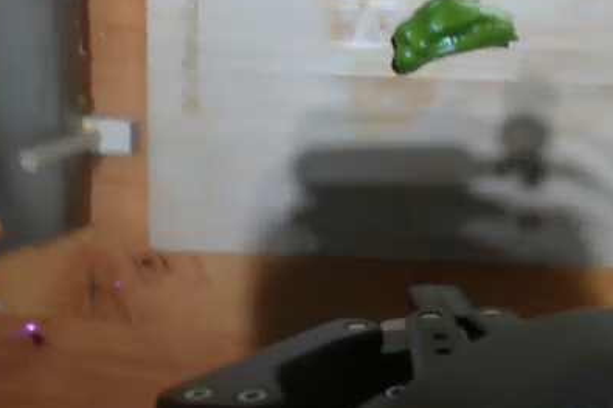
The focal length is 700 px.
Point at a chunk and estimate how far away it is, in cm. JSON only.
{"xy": [449, 27], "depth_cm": 39.0}
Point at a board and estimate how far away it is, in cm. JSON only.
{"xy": [277, 138], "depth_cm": 42.4}
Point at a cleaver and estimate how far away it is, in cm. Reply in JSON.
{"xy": [19, 92], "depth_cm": 37.3}
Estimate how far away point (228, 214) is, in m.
0.433
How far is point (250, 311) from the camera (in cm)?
45.5
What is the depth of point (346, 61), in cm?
41.5
